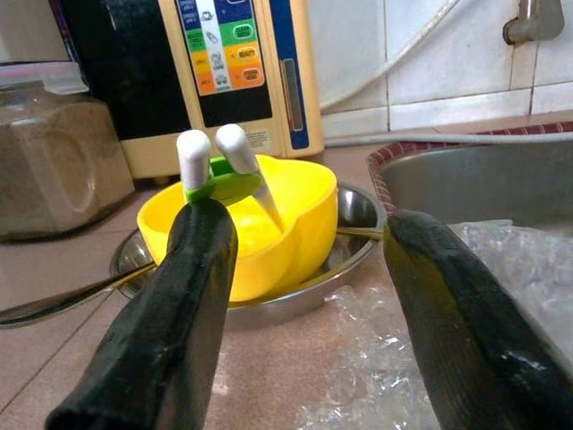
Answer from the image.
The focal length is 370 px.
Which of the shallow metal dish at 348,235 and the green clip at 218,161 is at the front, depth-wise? The green clip
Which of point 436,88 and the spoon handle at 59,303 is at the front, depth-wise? The spoon handle at 59,303
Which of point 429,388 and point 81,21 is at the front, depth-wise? Point 429,388
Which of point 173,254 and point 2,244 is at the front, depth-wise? Point 173,254
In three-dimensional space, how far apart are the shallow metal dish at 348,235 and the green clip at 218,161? About 11.7 cm
